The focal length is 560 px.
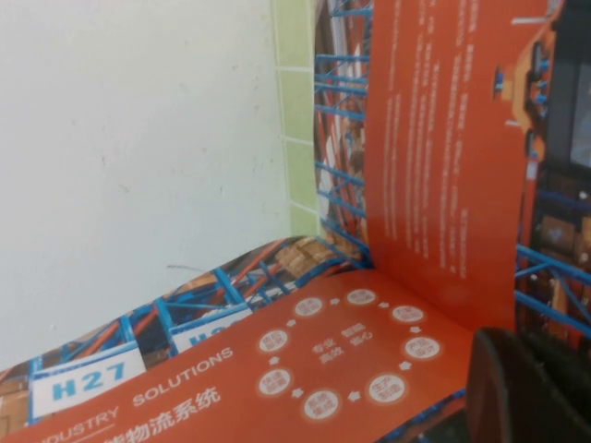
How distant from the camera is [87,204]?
371mm

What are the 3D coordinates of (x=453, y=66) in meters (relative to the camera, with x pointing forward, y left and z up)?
(0.211, -0.061, 0.061)

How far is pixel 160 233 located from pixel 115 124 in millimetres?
81

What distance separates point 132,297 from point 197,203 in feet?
0.268

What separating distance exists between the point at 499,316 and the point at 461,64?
0.312 feet

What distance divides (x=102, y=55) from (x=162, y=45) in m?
0.040

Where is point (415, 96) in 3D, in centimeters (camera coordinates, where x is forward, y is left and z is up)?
(23.5, -5.2, 5.6)

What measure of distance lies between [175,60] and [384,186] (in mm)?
192

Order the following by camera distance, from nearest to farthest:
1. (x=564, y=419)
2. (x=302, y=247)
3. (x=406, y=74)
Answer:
(x=564, y=419), (x=406, y=74), (x=302, y=247)

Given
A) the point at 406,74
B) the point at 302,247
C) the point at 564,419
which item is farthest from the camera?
the point at 302,247

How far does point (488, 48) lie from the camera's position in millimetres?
195

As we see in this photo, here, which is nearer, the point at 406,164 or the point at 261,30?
the point at 406,164

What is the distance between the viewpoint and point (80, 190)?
1.205 ft

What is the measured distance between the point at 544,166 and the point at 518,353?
0.101 meters

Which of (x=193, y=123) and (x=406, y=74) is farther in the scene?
(x=193, y=123)

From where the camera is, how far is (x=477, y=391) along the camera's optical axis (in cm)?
10.7

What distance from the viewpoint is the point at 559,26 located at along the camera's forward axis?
16.8 centimetres

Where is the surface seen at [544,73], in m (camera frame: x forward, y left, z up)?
(0.175, -0.078, 0.048)

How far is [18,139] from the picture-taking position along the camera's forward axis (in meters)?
0.339

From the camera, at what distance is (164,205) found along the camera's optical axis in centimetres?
39.6

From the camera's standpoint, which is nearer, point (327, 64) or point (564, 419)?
point (564, 419)

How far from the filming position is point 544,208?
0.182 metres

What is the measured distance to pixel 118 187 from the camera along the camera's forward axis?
1.241 feet
